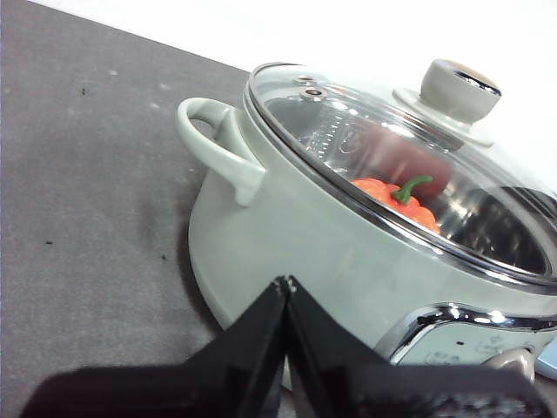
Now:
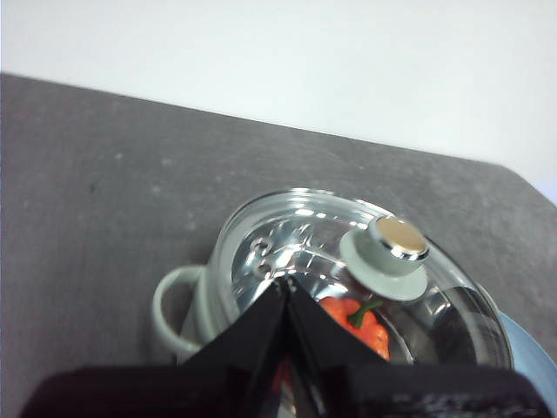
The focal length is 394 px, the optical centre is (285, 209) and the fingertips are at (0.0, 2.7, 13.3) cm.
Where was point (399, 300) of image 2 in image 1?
[468, 137]
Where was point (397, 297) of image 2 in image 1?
[466, 135]
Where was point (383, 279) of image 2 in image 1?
[450, 122]
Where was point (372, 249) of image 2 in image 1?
[446, 80]
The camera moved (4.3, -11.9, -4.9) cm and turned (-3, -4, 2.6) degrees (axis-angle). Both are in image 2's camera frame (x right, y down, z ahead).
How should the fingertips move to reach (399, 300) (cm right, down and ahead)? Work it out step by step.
In image 1: (468, 137)
Lens distortion: small
With the camera's turn undone = (468, 137) rotated by (3, 4, -2.6) degrees = (501, 103)
Shift in y = 103 - 300 = -197 px
Pixels from centre = 103 - 209 = -106 px
Depth = (focal length * move down - pixels from centre * move ahead) / shift = (394 * (-11.9) - (-106) * (-4.9)) / (-197) = (-4688.6 - 519.4) / (-197) = -5208 / (-197) = 26.4 cm
Right of the camera = (x - centre x) * depth / focal length = (399 - 285) * 26.4 / 394 = 7.6 cm
Down from the camera = (y - centre y) * depth / focal length = (300 - 209) * 26.4 / 394 = 6.1 cm
From the fingertips = (right, down, depth) - fingertips = (7.6, 6.1, 26.4) - (0.0, 2.7, 13.3) = (7.6, 3.4, 13.1) cm
Between the fingers? no
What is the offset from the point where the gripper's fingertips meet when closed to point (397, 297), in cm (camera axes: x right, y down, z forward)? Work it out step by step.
In image 1: (466, 135)
Lens distortion: small
With the camera's turn undone = (466, 135) rotated by (3, 4, -2.6) degrees = (499, 101)
Shift in y = 101 - 297 = -196 px
Pixels from centre = 101 - 209 = -108 px
Depth = (focal length * move down - pixels from centre * move ahead) / shift = (394 * (-11.9) - (-108) * (-4.9)) / (-196) = (-4688.6 - 529.2) / (-196) = -5217.8 / (-196) = 26.6 cm
Right of the camera = (x - centre x) * depth / focal length = (397 - 285) * 26.6 / 394 = 7.6 cm
Down from the camera = (y - centre y) * depth / focal length = (297 - 209) * 26.6 / 394 = 5.9 cm
From the fingertips = (right, down, depth) - fingertips = (7.6, 5.9, 26.6) - (0.0, 2.7, 13.3) = (7.6, 3.2, 13.3) cm
Between the fingers? no
